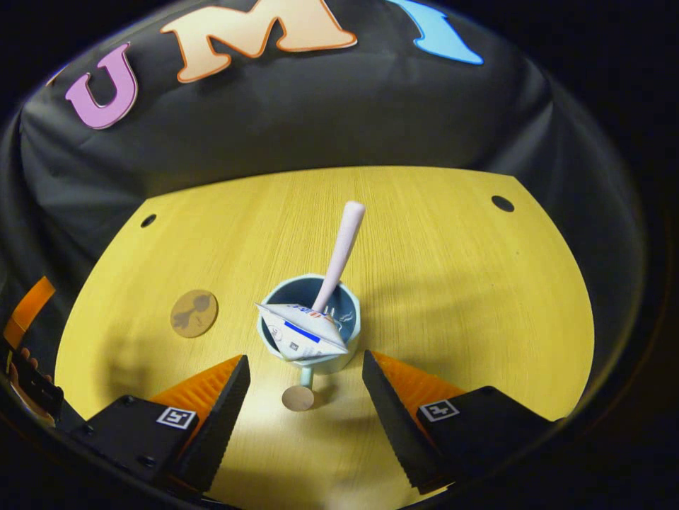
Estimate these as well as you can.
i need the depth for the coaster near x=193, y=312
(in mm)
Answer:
Somewhere near 254 mm.
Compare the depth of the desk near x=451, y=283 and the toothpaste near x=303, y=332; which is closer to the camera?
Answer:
Pretty sure it's the toothpaste.
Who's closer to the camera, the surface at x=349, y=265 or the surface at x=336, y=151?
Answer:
That's the surface at x=349, y=265.
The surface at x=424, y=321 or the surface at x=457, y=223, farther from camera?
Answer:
It's the surface at x=457, y=223.
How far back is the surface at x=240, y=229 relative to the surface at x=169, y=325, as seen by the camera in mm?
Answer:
The surface at x=240, y=229 is farther by 120 mm.
